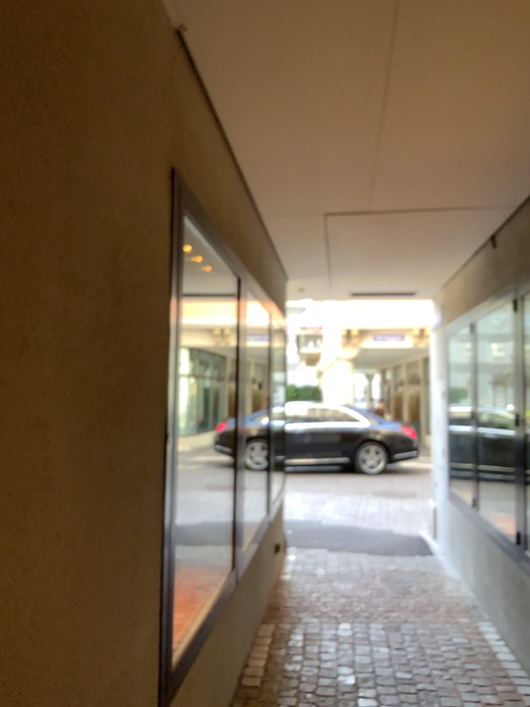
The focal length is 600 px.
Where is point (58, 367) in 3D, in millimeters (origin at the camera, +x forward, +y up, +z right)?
(1095, -29, -381)

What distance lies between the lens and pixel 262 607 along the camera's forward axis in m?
3.74

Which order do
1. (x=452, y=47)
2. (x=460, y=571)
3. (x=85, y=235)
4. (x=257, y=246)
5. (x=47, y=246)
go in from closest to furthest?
(x=47, y=246)
(x=85, y=235)
(x=452, y=47)
(x=257, y=246)
(x=460, y=571)

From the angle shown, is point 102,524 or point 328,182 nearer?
point 102,524

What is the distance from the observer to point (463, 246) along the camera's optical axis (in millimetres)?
4348

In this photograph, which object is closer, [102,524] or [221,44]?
[102,524]

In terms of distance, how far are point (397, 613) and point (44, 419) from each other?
12.0 feet

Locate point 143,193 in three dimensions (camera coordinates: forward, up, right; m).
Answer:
(1.55, 0.41, -0.32)

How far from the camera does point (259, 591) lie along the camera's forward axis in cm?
373

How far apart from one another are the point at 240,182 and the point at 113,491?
2.08 metres

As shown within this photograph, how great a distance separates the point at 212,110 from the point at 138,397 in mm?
1333

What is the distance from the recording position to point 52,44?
3.48 ft

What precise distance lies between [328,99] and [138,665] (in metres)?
1.94

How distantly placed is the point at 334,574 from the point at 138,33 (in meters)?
4.25

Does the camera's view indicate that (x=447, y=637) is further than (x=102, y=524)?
Yes

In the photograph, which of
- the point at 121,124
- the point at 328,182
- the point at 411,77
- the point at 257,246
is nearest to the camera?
the point at 121,124

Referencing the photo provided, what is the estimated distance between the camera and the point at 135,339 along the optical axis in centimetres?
150

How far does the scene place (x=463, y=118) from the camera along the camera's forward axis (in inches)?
92.2

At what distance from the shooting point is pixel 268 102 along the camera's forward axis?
2242 mm

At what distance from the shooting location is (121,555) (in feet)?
4.64

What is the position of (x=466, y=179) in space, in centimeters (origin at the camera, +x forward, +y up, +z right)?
(300, 86, 101)

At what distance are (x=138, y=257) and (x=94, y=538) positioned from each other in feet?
2.25

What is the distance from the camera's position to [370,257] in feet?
16.0
